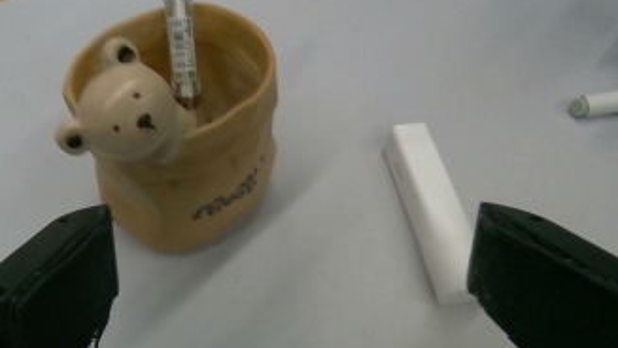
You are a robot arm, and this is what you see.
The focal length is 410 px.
Question: Tell me the distance from the viewpoint to the tan ceramic cup.
Answer: Approximately 15.7 centimeters.

Question: How long is it, the white rectangular plastic tube at (x=433, y=210)?
Answer: Roughly 8.9 centimeters at its longest.

Question: how far between the white rectangular plastic tube at (x=433, y=210) and the tan ceramic cup at (x=178, y=201)
Answer: Just about 11.3 centimeters.

